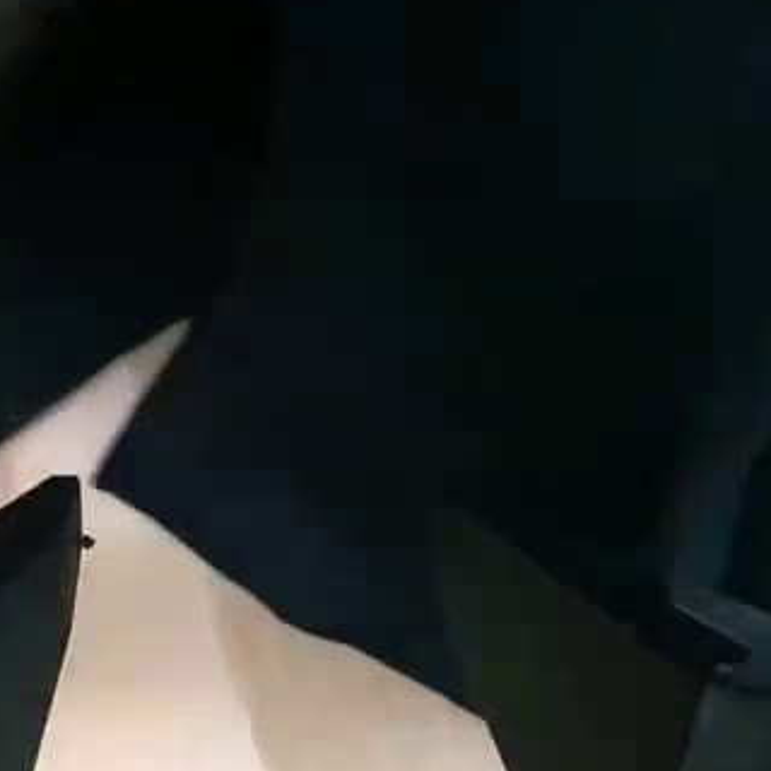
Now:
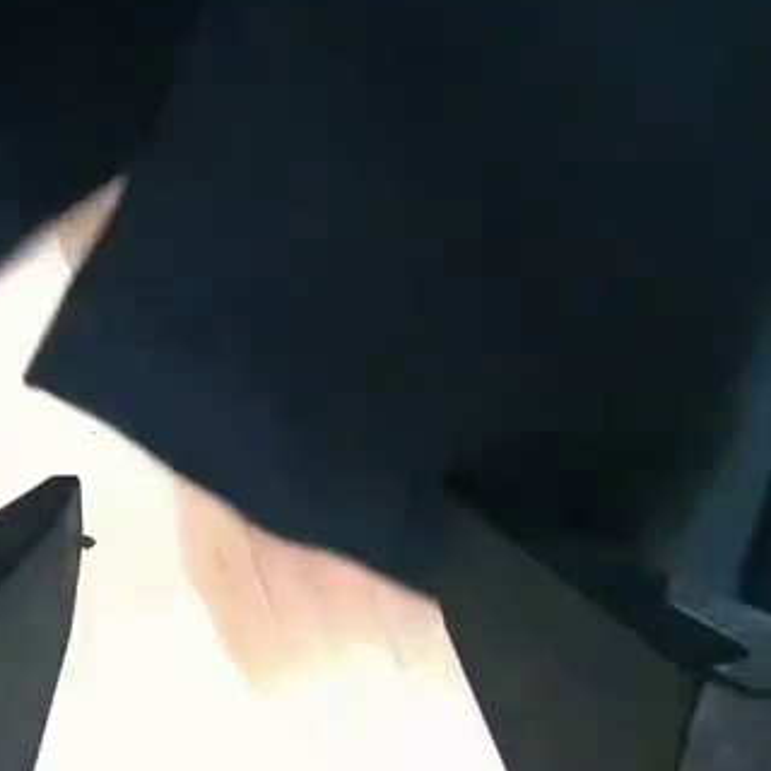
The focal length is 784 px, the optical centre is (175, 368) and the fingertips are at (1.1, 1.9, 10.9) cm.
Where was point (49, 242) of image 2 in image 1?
[122, 374]
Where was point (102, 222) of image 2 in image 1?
[167, 358]
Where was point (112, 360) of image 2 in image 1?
[171, 470]
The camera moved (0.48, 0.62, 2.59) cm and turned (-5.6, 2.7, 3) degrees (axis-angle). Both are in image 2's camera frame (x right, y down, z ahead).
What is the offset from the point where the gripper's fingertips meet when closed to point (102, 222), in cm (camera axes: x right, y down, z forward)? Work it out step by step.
In image 1: (167, 358)
Lens distortion: small
With the camera's turn undone = (167, 358) rotated by (5.6, -2.7, -3) degrees = (127, 282)
Parallax in y = 282 − 222 = 60 px
Pixels from centre = 282 − 368 = -86 px
Depth = (focal length × move down − pixels from centre × move ahead) / parallax = (784 × 0.62 − (-86) × 2.59) / 60 = (486.08 − (-222.74)) / 60 = 708.82 / 60 = 11.8 cm
Right of the camera = (x − centre x) × depth / focal length = (102 − 175) × 11.8 / 784 = -1.1 cm
Down from the camera = (y − centre y) × depth / focal length = (222 − 368) × 11.8 / 784 = -2.2 cm
From the fingertips = (right, down, depth) − fingertips = (-1.1, -2.2, 11.8) − (1.1, 1.9, 10.9) = (-2.2, -4.1, 0.9) cm
Would the fingertips close on that exact spot? no
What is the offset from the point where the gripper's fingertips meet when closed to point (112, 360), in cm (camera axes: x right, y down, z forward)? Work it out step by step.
In image 1: (171, 470)
Lens distortion: small
With the camera's turn undone = (171, 470) rotated by (5.6, -2.7, -3) degrees = (137, 394)
Parallax in y = 394 − 360 = 34 px
Pixels from centre = 394 − 368 = 26 px
Depth = (focal length × move down − pixels from centre × move ahead) / parallax = (784 × 0.62 − 26 × 2.59) / 34 = (486.08 − 67.34) / 34 = 418.74 / 34 = 12.3 cm
Right of the camera = (x − centre x) × depth / focal length = (112 − 175) × 12.3 / 784 = -1.0 cm
Down from the camera = (y − centre y) × depth / focal length = (360 − 368) × 12.3 / 784 = -0.1 cm
From the fingertips = (right, down, depth) − fingertips = (-1.0, -0.1, 12.3) − (1.1, 1.9, 10.9) = (-2.1, -2.0, 1.4) cm
Would the fingertips close on that exact spot? no
